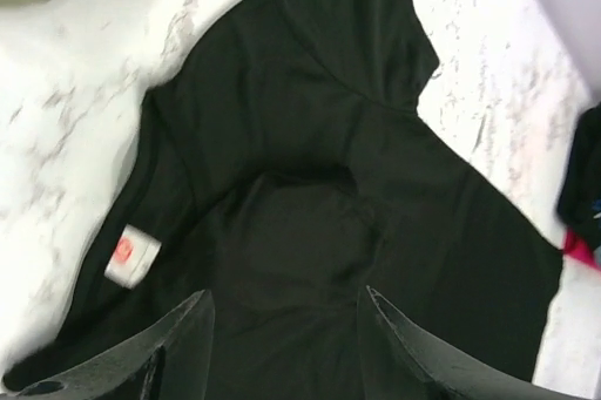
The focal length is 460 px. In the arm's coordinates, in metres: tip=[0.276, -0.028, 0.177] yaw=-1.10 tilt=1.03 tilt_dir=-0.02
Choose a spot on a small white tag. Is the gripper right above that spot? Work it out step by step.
Small white tag: pixel (136, 250)
Where the gripper would land: (118, 271)
Error right in the picture: about 0.012 m
Error up in the picture: about 0.012 m
Picture right, in the arm's axes = (cos(yaw), sin(yaw)) = (cos(-1.10), sin(-1.10)) = (0.454, -0.891)
Picture up, in the arm's axes = (-sin(yaw), cos(yaw)) = (0.891, 0.454)
Move = error right * picture right + error up * picture up = 0.012 * (0.454, -0.891) + 0.012 * (0.891, 0.454) = (0.016, -0.005) m
Goal = tip + move = (0.276, -0.028) + (0.016, -0.005) = (0.292, -0.033) m
Distance to move = sqrt(0.016^2 + (-0.005)^2) = 0.017 m
Lined up (within 0.02 m)? 0.017 < 0.02, so yes
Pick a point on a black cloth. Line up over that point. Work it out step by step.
Black cloth: pixel (294, 183)
Where the gripper would land: (118, 271)
Error right in the picture: about 0.128 m
Error up in the picture: about 0.060 m
Picture right, in the arm's axes = (cos(yaw), sin(yaw)) = (cos(-1.10), sin(-1.10)) = (0.454, -0.891)
Picture up, in the arm's axes = (-sin(yaw), cos(yaw)) = (0.891, 0.454)
Move = error right * picture right + error up * picture up = 0.128 * (0.454, -0.891) + 0.060 * (0.891, 0.454) = (0.112, -0.087) m
Goal = tip + move = (0.276, -0.028) + (0.112, -0.087) = (0.388, -0.115) m
Distance to move = sqrt(0.112^2 + (-0.087)^2) = 0.142 m
Lined up before moving (within 0.02 m)? 0.142 >= 0.02, so no
